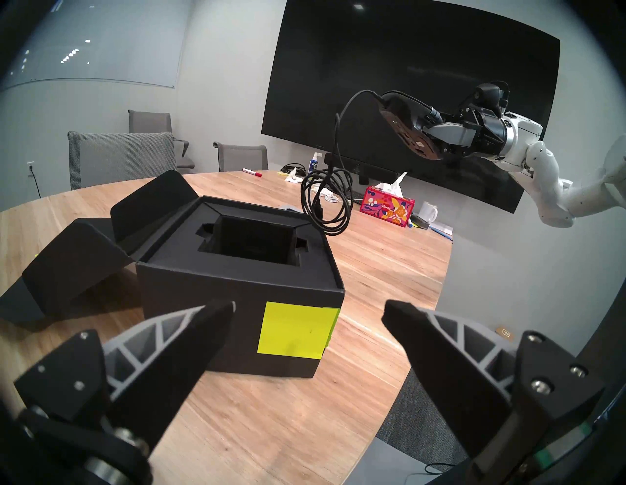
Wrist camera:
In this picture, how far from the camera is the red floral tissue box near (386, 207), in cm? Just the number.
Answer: 109.5
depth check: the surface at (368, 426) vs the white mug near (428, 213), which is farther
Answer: white mug near (428, 213)
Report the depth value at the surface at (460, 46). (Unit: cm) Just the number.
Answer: 95.2
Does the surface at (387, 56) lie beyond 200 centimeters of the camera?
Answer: no
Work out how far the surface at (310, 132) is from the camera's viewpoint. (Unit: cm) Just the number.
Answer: 150.5
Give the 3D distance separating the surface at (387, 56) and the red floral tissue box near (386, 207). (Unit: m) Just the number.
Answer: 0.843
